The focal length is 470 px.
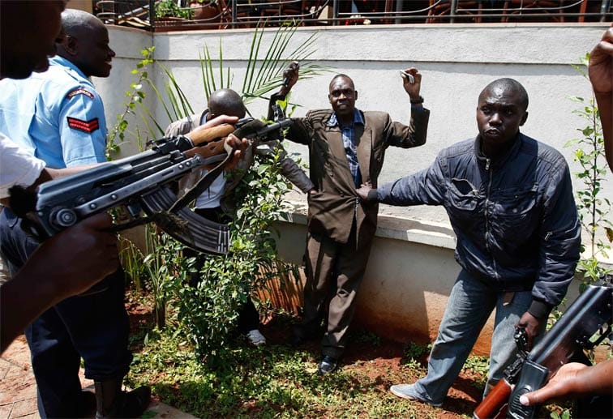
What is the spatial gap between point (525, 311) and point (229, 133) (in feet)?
6.70

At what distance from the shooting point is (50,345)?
2.73m

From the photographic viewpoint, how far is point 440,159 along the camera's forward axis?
10.1 ft

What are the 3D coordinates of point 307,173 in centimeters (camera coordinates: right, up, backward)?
(1, 34, -441)

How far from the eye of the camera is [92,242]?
1439mm

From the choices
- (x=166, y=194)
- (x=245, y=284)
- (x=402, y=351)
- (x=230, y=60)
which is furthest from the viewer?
(x=230, y=60)

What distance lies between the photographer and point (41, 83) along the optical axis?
248 cm

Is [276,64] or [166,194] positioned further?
[276,64]

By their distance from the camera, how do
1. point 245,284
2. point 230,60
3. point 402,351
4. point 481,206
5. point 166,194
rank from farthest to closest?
point 230,60 > point 402,351 > point 245,284 > point 481,206 > point 166,194

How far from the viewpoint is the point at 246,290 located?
338 cm

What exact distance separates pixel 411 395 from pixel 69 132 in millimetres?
2778

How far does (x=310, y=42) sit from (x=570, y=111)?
7.47 feet

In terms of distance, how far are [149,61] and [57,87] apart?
1620mm

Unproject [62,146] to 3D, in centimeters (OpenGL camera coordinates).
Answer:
(-131, 34, -250)

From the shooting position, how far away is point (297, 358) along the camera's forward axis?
3756 millimetres

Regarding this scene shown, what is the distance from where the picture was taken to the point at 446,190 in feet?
9.84

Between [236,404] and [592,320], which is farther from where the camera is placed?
[236,404]

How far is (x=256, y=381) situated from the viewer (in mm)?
3404

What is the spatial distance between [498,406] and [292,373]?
1616 mm

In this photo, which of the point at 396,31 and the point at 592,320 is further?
the point at 396,31

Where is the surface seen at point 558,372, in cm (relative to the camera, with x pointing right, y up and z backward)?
(104, -68, -194)

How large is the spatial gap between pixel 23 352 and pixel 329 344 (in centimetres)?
246

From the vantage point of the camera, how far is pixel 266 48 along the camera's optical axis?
15.0 feet
